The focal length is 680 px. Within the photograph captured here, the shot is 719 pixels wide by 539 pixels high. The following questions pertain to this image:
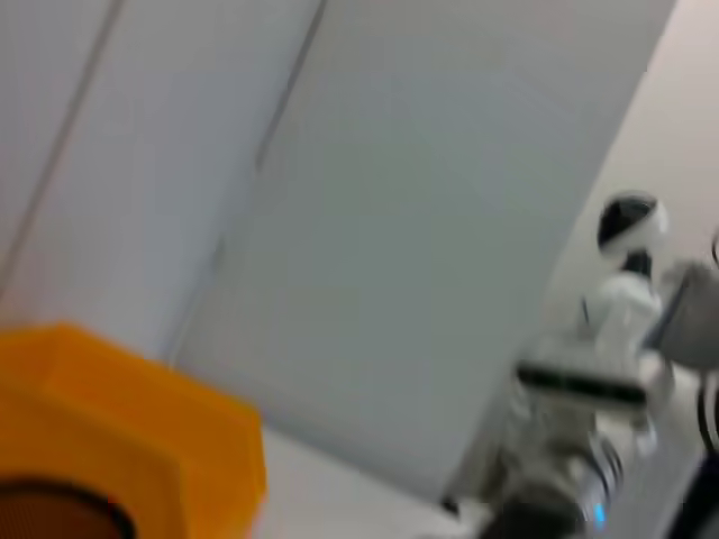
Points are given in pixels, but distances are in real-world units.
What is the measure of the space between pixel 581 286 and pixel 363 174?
1914 millimetres

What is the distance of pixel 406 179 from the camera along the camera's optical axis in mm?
874

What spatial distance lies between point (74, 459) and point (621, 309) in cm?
170.8

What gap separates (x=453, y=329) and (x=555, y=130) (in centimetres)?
27.5

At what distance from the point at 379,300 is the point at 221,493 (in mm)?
396

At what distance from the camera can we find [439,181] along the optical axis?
2.840 ft

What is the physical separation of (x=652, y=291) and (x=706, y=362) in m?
0.268

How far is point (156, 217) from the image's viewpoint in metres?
0.703

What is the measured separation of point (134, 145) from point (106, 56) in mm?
112

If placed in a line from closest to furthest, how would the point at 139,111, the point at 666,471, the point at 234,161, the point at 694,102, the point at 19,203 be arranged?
the point at 19,203
the point at 139,111
the point at 234,161
the point at 666,471
the point at 694,102

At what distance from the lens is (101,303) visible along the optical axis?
2.216 ft

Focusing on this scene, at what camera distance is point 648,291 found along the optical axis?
1.928 meters

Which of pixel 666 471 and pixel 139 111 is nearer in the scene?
pixel 139 111

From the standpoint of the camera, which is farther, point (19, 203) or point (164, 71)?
point (164, 71)

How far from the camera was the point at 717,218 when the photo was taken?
2.502 meters

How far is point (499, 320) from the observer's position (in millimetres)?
855

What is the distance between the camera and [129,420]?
1.839 ft

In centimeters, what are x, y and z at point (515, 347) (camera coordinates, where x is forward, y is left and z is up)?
(85.1, -20.2, -9.4)

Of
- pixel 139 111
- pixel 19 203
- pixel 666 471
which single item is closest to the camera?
pixel 19 203

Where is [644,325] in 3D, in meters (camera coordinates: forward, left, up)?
(1.860, -0.787, -0.143)

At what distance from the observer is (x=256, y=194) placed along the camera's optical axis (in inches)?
35.82

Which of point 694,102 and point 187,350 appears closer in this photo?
point 187,350

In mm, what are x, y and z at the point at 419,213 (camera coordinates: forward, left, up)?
(871, -86, 75)
